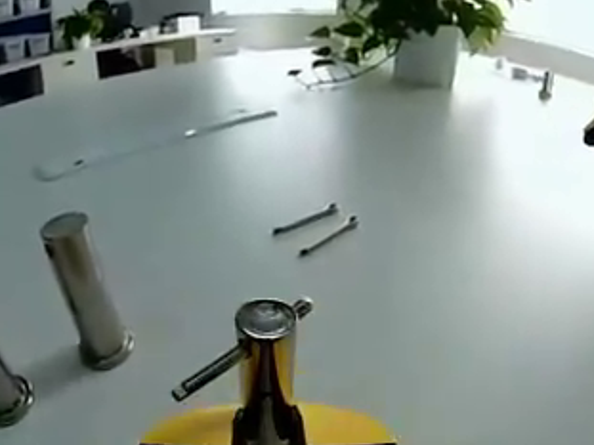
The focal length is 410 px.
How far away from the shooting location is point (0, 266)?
0.208 meters

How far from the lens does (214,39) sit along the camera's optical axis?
297.5 centimetres

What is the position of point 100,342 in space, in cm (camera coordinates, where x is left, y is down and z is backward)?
(8.0, 5.0, -14.8)

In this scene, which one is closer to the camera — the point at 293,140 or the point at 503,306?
the point at 503,306

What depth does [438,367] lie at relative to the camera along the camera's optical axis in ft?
0.523

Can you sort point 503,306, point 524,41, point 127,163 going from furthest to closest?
point 524,41 > point 127,163 > point 503,306

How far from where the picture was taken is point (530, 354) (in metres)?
0.163

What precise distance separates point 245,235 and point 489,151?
309 millimetres

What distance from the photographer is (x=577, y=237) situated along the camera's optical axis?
0.256 metres

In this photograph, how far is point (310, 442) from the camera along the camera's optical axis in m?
0.085

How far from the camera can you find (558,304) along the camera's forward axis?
0.631 ft

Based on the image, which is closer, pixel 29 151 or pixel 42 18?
pixel 29 151

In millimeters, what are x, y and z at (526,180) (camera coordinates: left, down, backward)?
(-222, -41, -345)

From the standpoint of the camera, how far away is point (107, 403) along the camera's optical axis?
0.136 meters

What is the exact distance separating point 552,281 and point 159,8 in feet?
17.666

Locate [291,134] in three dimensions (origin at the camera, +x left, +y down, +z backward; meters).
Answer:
(0.005, -0.095, -0.433)

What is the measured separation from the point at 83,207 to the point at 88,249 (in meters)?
0.171

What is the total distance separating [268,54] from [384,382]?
1115 mm

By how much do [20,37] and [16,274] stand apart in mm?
5029

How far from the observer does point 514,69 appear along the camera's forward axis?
110.2 cm

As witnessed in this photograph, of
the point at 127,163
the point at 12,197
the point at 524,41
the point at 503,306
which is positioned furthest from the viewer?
the point at 524,41

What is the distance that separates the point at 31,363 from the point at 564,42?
2544mm

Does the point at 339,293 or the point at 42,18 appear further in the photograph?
the point at 42,18
